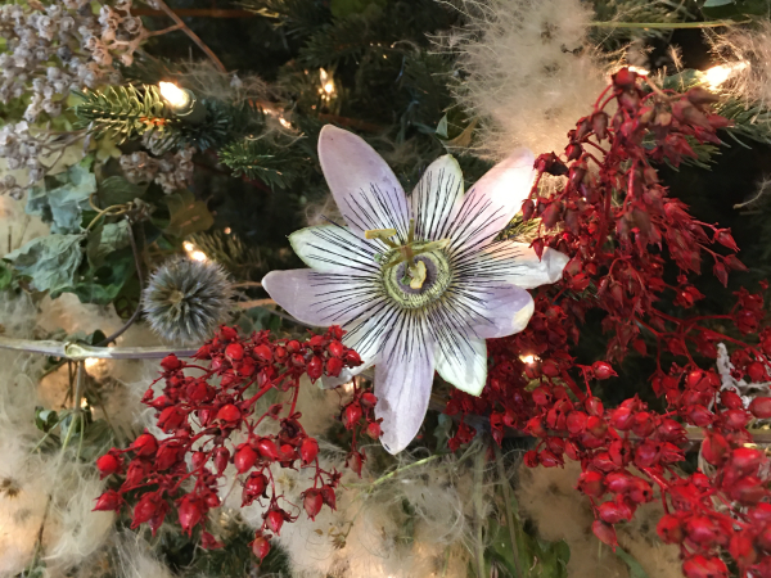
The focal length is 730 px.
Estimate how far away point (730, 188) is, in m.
0.296
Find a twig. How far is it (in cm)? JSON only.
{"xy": [666, 25], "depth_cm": 23.6}
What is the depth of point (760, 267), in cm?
28.7
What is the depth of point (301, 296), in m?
0.231
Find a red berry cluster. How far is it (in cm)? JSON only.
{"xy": [229, 434], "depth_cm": 19.7}
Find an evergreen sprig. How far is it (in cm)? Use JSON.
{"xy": [124, 112], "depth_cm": 25.1}
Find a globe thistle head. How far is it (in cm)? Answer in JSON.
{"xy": [186, 299], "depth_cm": 26.3}
